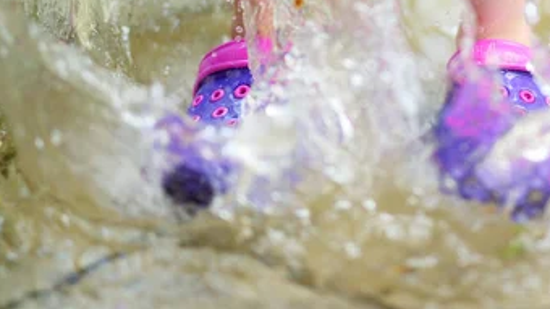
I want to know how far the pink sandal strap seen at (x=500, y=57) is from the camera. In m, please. The depth is 1.142 m.
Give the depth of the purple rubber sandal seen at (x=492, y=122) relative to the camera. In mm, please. 1026 mm.
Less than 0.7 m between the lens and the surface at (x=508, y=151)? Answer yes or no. no
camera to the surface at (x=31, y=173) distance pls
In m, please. Approximately 1.042 m.
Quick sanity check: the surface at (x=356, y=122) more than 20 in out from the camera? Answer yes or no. yes
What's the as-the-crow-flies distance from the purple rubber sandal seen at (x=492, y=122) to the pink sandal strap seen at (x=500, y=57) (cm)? Straight line: 12.3 cm.
